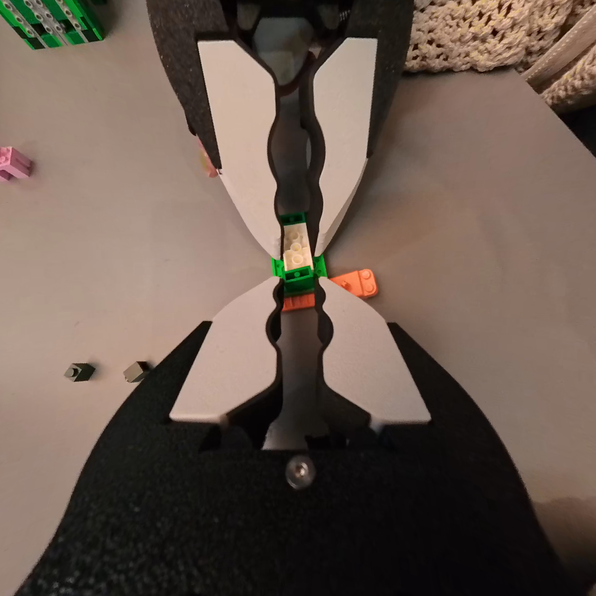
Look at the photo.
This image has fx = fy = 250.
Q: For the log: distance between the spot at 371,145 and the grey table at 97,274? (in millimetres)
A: 186 mm
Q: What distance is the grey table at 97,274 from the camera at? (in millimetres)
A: 169 mm
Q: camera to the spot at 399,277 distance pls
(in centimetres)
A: 15.9 cm
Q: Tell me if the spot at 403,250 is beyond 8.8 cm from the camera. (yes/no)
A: Yes
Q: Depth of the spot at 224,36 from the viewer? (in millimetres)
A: 89 mm
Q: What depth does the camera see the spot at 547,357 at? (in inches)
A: 5.6 in
